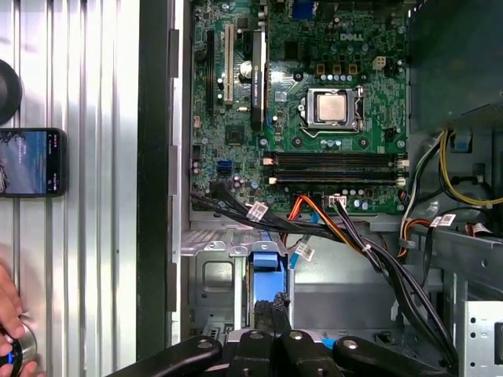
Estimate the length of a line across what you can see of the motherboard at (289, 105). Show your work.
True size ≈ 24.2 cm
Edges: (193, 104), (405, 108)
Size in pixels = √((405 - 193)² + (108 - 104)²) = 212 px
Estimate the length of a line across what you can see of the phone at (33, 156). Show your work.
True size ≈ 7.9 cm
Edges: (33, 128), (33, 196)
Size in pixels = 196 - 128 = 68 px
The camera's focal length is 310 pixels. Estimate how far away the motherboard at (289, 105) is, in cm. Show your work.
Depth = focal length · true size / size in pixels = 310 · 24.2 / 212 = 35.4 cm
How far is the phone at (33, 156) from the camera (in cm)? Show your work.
Depth = focal length · true size / size in pixels = 310 · 7.9 / 68 = 36.0 cm
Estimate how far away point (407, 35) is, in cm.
35.3
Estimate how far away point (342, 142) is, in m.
0.352
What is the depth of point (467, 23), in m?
0.267
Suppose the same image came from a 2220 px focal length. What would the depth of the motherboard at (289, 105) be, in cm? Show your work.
Depth = focal length · true size / size in pixels = 2220 · 24.2 / 212 = 253.4 cm
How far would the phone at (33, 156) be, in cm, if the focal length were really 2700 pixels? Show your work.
Depth = focal length · true size / size in pixels = 2700 · 7.9 / 68 = 313.7 cm
